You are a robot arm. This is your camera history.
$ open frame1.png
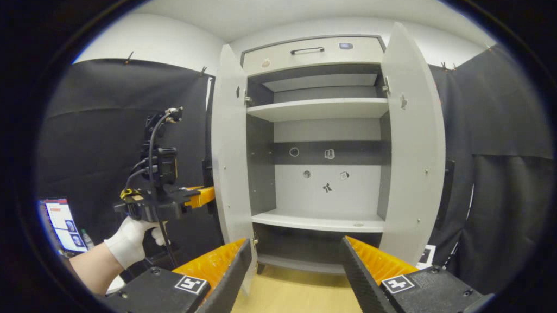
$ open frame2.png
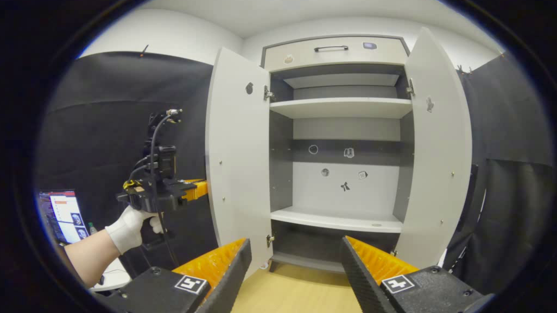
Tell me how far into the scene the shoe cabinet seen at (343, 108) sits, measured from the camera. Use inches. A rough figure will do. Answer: 23 in.
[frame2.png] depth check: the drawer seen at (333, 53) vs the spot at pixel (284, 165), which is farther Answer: The spot at pixel (284, 165).
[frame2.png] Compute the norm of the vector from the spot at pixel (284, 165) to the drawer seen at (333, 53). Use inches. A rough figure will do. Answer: 23 in.
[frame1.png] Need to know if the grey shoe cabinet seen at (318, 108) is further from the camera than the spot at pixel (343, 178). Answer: Nope.
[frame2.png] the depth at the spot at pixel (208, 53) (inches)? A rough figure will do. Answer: 53 in.
